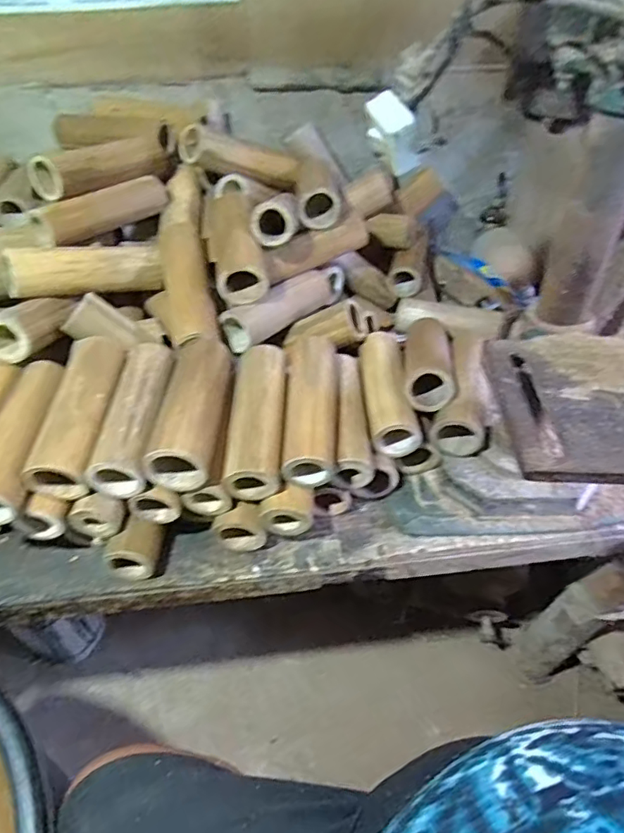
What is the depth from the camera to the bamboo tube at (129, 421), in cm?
57.8
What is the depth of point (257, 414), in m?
0.571
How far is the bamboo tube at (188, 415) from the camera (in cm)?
58.0
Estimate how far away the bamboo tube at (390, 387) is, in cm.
66.5
